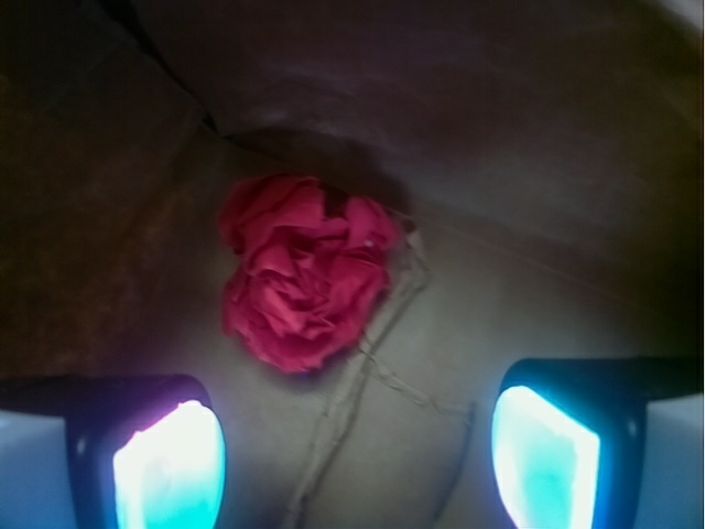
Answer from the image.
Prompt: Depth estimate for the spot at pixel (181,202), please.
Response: About 15.3 cm

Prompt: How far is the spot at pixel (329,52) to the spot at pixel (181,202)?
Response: About 8.9 cm

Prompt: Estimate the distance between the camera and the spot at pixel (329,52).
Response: About 10.1 cm

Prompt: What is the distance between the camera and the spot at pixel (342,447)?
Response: About 13.7 cm

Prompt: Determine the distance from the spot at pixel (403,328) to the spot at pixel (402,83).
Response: About 8.6 cm

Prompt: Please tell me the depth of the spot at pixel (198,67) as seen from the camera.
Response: About 11.7 cm

